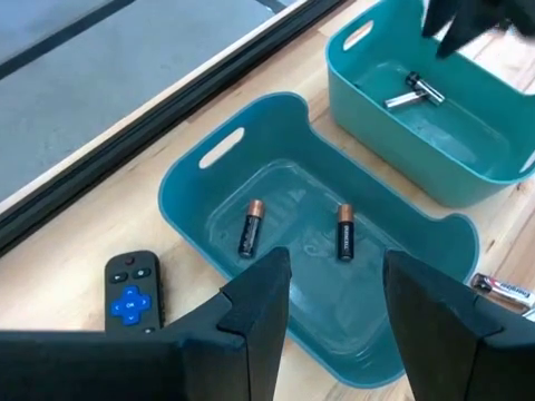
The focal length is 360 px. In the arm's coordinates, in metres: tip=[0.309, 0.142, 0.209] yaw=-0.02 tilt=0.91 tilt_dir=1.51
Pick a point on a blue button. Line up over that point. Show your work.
Blue button: pixel (129, 292)
Where the gripper would land: (312, 346)
Error right in the picture ~ -0.134 m
Error up in the picture ~ 0.045 m
Picture right, in the arm's axes = (cos(yaw), sin(yaw)) = (cos(-0.02), sin(-0.02)) = (1.000, -0.020)
Picture up, in the arm's axes = (-sin(yaw), cos(yaw)) = (0.020, 1.000)
Move = error right * picture right + error up * picture up = -0.134 * (1.000, -0.020) + 0.045 * (0.020, 1.000) = (-0.133, 0.048) m
Goal = tip + move = (0.309, 0.142) + (-0.133, 0.048) = (0.176, 0.190) m
Distance to move = sqrt((-0.133)**2 + 0.048**2) = 0.141 m
Lined up already (within 0.02 m)? 0.141 >= 0.02, so no
